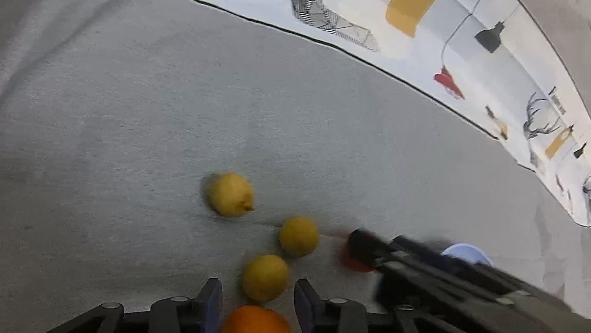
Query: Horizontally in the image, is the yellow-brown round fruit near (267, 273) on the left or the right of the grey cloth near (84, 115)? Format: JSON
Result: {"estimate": "right"}
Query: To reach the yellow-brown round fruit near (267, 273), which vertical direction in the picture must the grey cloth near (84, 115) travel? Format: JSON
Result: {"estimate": "down"}
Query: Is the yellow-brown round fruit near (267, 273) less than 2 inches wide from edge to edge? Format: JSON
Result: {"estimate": true}
